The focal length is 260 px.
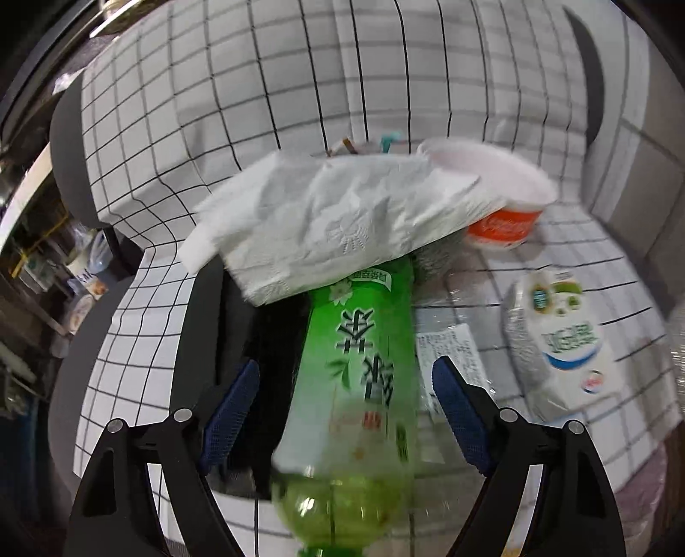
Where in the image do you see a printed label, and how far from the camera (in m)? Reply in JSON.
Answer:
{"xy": [454, 347], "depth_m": 0.157}

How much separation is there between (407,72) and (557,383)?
0.954 feet

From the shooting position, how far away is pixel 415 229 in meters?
0.13

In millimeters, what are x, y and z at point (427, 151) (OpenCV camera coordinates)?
(84, -142, 233)

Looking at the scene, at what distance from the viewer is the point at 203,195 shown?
26.3 cm

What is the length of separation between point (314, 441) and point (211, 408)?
0.129 ft

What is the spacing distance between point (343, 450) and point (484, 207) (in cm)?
15.2

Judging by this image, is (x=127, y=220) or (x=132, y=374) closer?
(x=132, y=374)

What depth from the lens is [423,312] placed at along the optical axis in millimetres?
192

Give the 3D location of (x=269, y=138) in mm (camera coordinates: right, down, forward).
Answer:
(-75, -153, 223)

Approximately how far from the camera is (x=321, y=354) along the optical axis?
112 millimetres

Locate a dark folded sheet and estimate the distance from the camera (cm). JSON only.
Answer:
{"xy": [222, 325], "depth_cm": 14.6}

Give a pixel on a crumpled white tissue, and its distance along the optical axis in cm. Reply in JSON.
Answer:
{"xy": [325, 218], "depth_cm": 11.2}

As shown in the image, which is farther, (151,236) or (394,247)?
(151,236)

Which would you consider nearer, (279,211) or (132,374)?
(279,211)

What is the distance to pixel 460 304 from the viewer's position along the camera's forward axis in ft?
0.63

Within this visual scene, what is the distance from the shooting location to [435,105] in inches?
8.59

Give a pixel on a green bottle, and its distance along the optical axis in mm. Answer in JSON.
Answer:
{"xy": [355, 364], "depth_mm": 105}

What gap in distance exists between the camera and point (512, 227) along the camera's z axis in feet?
0.61

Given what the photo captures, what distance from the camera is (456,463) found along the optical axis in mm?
121

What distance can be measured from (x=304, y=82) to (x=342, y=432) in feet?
0.89
